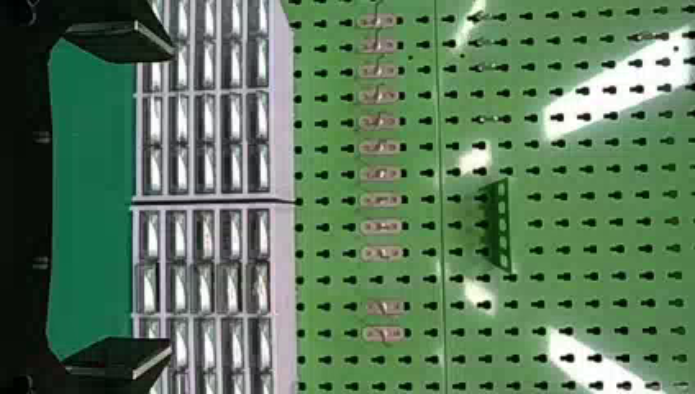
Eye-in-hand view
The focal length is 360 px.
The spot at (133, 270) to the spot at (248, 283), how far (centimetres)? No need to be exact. Just about 18 centimetres.
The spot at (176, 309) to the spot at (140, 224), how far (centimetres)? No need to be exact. Just about 14 centimetres.
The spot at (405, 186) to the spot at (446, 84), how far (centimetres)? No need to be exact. Just about 21 centimetres.
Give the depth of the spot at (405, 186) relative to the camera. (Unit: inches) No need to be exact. I'd say 26 inches.
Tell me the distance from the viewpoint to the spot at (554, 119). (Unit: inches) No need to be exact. The spot at (554, 119) sits about 26 inches away.
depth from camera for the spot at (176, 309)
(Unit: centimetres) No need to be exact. Roughly 52 centimetres.
